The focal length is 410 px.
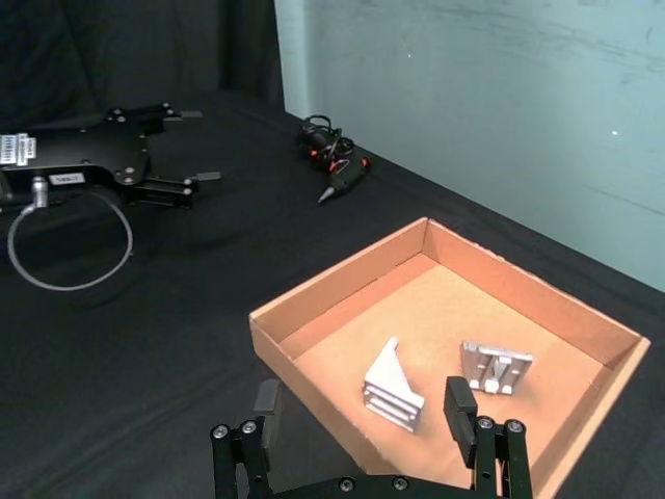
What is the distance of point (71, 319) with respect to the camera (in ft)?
1.083

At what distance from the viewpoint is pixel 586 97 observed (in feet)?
1.961

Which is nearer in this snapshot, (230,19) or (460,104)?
(460,104)

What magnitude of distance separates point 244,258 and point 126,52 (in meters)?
0.575

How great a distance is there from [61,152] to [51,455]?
20.6 centimetres

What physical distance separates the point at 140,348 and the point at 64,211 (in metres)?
0.230

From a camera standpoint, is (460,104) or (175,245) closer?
(175,245)

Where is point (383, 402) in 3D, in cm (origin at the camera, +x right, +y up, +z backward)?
(3.3, -9.7, -25.9)

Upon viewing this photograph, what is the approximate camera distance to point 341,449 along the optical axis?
256mm

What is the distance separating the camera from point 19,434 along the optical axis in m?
0.257

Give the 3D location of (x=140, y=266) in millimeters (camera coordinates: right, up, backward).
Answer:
(-179, -15, -383)

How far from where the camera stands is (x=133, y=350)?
12.17 inches

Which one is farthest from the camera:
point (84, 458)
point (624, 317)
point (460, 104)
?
point (460, 104)

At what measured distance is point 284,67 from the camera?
1032 millimetres

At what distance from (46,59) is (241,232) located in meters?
0.550

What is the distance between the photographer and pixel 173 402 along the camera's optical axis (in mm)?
277

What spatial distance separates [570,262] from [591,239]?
323 millimetres

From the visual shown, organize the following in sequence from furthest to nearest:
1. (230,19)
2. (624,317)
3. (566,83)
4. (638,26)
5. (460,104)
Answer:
(230,19) > (460,104) > (566,83) > (638,26) > (624,317)

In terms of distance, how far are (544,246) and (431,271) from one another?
13.9 cm

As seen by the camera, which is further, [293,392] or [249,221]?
[249,221]

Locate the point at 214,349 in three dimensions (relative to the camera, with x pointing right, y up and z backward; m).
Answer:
(-0.090, -0.076, -0.313)

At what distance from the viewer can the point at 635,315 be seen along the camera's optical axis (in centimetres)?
35.8

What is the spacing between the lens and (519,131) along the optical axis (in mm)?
695
